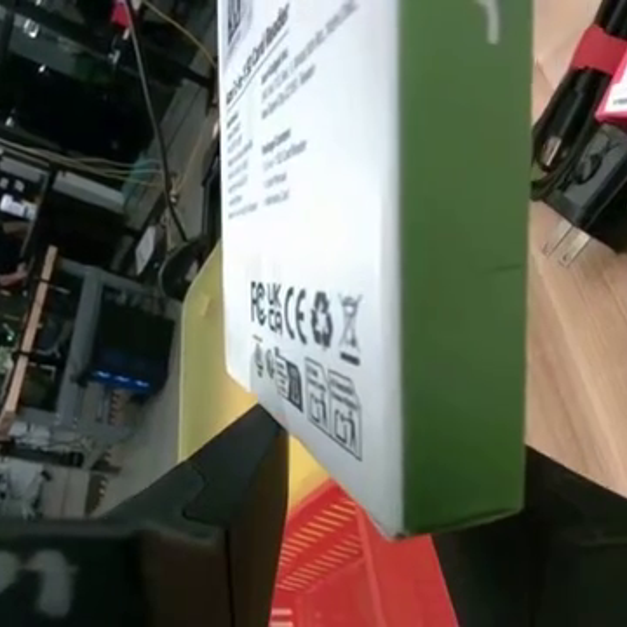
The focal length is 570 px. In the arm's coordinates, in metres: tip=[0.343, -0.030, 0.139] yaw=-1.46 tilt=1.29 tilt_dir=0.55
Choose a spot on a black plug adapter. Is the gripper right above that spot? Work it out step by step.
Black plug adapter: pixel (626, 180)
Going straight down, the gripper lands at: (355, 417)
Error right in the picture ≈ 0.036 m
Error up in the picture ≈ 0.117 m
Picture right, in the arm's axes = (cos(yaw), sin(yaw)) = (cos(-1.46), sin(-1.46)) = (0.111, -0.994)
Picture up, in the arm's axes = (-sin(yaw), cos(yaw)) = (0.994, 0.111)
Move = error right × picture right + error up × picture up = 0.036 × (0.111, -0.994) + 0.117 × (0.994, 0.111) = (0.120, -0.023) m
New position = tip + move = (0.343, -0.030) + (0.120, -0.023) = (0.463, -0.053) m
Length of the move = √(0.120² + (-0.023)²) = 0.122 m
Lined up (within 0.02 m)? 0.122 ≥ 0.02, so no
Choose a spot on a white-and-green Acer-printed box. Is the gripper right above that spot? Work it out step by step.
White-and-green Acer-printed box: pixel (375, 87)
Going straight down, the gripper lands at: (355, 417)
Error right in the picture ≈ 0.055 m
Error up in the picture ≈ -0.003 m
Picture right, in the arm's axes = (cos(yaw), sin(yaw)) = (cos(-1.46), sin(-1.46)) = (0.111, -0.994)
Picture up, in the arm's axes = (-sin(yaw), cos(yaw)) = (0.994, 0.111)
Move = error right × picture right + error up × picture up = 0.055 × (0.111, -0.994) + (-0.003) × (0.994, 0.111) = (0.003, -0.055) m
New position = tip + move = (0.343, -0.030) + (0.003, -0.055) = (0.346, -0.085) m
Length of the move = √(0.003² + (-0.055)²) = 0.055 m
Lined up (within 0.02 m)? 0.055 ≥ 0.02, so no
